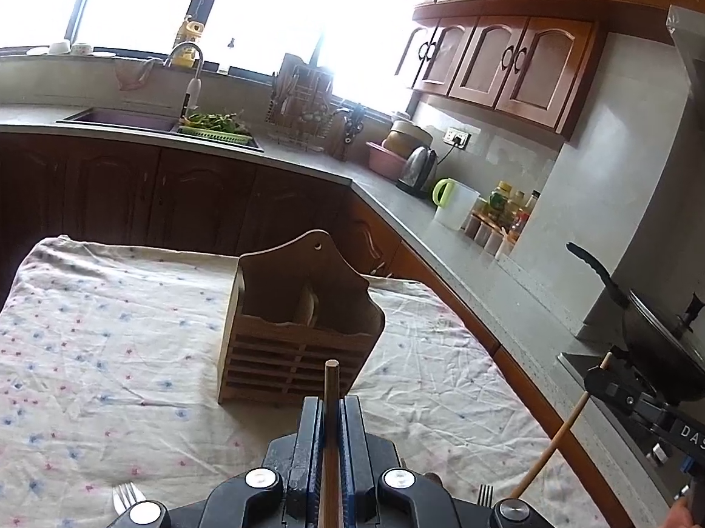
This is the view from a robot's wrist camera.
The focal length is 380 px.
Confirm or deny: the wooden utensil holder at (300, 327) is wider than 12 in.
No
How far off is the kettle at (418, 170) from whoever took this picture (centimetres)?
149.0 cm
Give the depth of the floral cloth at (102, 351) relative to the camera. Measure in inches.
14.6 in
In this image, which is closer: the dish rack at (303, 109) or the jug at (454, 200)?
The jug
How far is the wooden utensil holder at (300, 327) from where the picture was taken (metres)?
0.346 m
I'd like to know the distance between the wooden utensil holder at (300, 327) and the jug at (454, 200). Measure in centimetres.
106.6 cm
